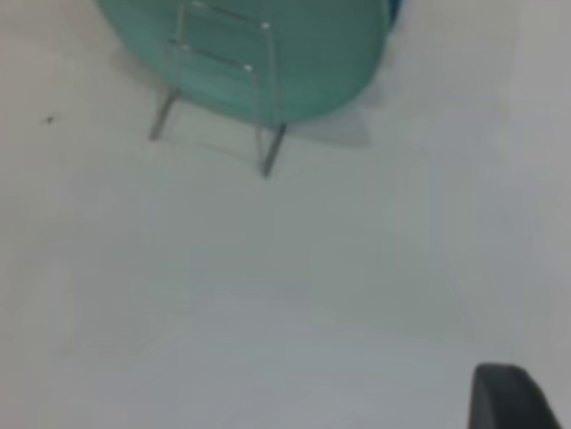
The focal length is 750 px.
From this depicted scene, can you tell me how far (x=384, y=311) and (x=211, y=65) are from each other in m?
0.21

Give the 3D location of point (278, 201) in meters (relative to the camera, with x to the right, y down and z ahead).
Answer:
(-0.005, -0.009, 0.519)

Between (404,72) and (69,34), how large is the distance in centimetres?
25.6

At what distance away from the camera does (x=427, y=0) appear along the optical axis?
24.50 inches

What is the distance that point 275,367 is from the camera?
0.46m

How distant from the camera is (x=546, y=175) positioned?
54.7 cm

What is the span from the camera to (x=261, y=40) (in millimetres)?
507

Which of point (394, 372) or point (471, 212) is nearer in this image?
point (394, 372)

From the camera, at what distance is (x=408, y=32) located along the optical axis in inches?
23.78

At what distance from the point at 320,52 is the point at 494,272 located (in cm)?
18.6

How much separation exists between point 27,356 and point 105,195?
0.12 meters

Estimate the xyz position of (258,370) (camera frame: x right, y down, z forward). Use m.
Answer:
(-0.017, 0.095, 0.459)

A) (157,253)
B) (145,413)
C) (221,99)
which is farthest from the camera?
(221,99)

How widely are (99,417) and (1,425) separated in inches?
2.15

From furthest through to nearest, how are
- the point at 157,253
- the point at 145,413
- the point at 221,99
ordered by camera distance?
the point at 221,99, the point at 157,253, the point at 145,413

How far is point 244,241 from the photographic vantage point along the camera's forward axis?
0.50 m

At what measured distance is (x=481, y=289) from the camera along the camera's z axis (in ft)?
1.63

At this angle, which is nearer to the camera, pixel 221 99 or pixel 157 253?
pixel 157 253

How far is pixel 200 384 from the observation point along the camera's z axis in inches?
17.81

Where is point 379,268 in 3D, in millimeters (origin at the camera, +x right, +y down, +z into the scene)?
(63, 36, 500)

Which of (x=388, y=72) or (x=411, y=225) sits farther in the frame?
(x=388, y=72)

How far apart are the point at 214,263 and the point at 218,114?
12.0 centimetres

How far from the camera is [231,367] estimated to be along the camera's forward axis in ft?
1.50
